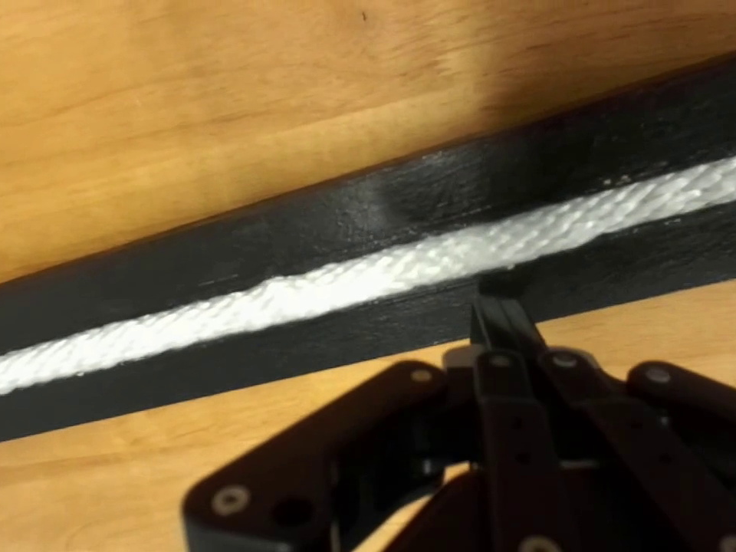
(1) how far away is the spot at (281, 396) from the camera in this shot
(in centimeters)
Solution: About 29.9 cm
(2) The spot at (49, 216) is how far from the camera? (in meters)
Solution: About 0.280 m
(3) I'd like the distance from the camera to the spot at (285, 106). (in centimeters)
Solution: About 23.5 cm
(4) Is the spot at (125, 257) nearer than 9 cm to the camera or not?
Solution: No
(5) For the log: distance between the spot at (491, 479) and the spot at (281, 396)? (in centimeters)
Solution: About 22.9 cm
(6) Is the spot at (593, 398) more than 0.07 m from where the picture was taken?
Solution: Yes
